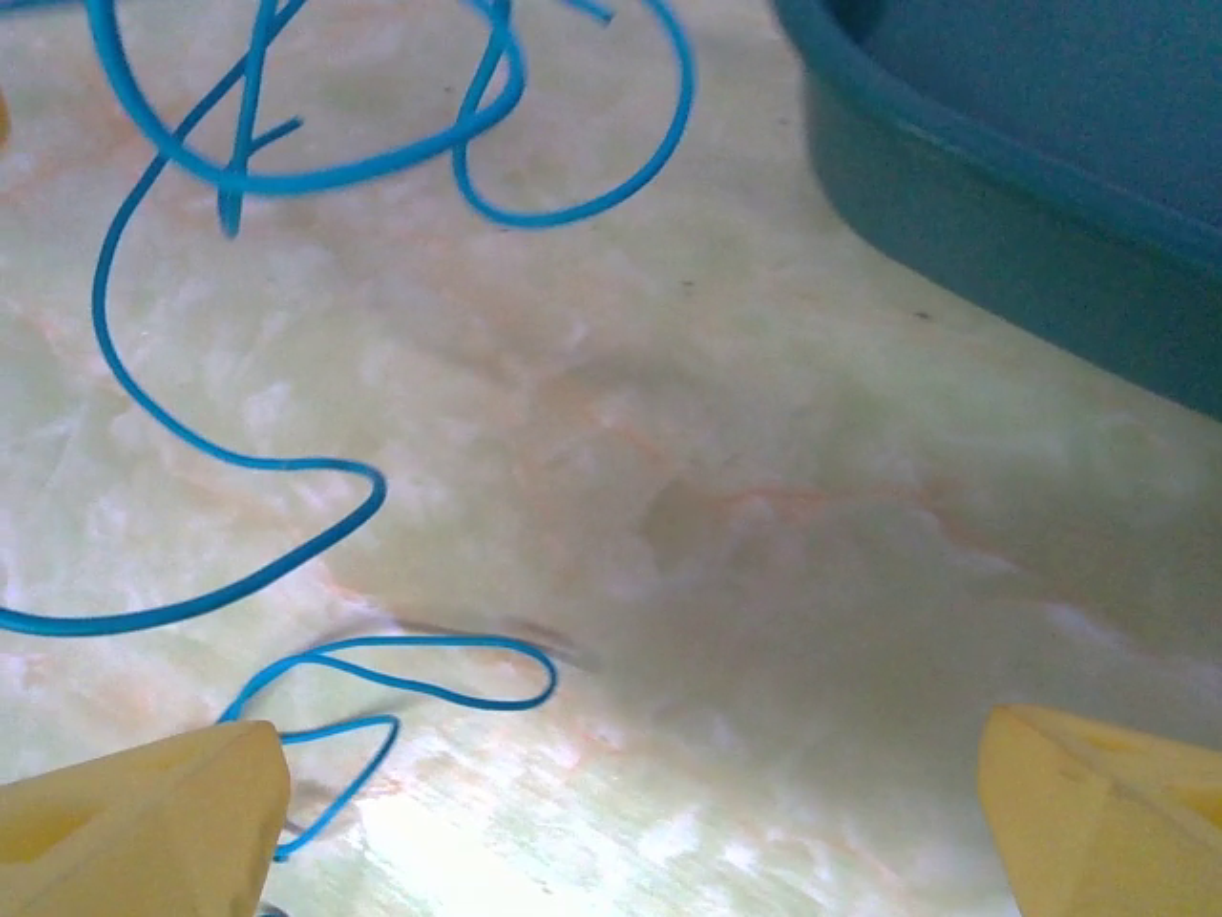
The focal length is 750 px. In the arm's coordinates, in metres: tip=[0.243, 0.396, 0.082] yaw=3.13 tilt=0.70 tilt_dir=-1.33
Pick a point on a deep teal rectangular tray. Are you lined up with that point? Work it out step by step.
Deep teal rectangular tray: at (1024, 148)
Going straight down, the gripper lands at: (696, 705)
Error right in the image ≈ 0.057 m
Error up in the image ≈ 0.077 m
Image right, in the arm's axes = (cos(yaw), sin(yaw)) = (cos(3.13), sin(3.13)) = (-1.000, 0.012)
Image up, in the arm's axes = (-sin(yaw), cos(yaw)) = (-0.012, -1.000)
Move = error right · image right + error up · image up = 0.057 · (-1.000, 0.012) + 0.077 · (-0.012, -1.000) = (-0.058, -0.076) m
Goal = tip + move = (0.243, 0.396) + (-0.058, -0.076) = (0.185, 0.320) m
Length of the move = √((-0.058)² + (-0.076)²) = 0.096 m
Lined up (within 0.02 m)? 0.096 ≥ 0.02, so no
